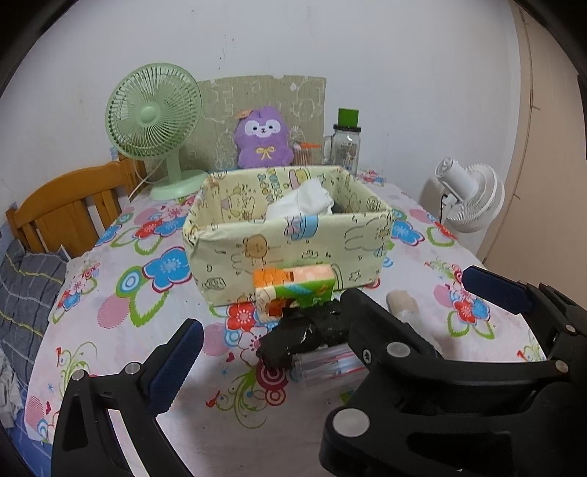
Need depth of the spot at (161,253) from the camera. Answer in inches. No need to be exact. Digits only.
12

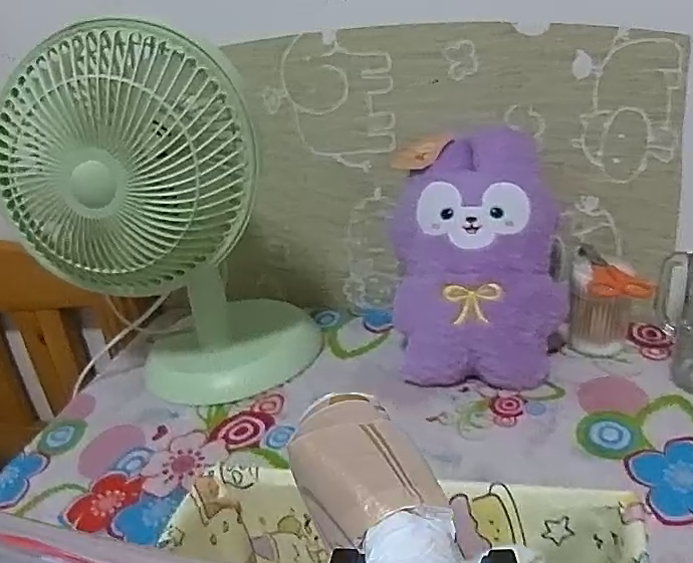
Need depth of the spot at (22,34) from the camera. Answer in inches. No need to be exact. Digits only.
25

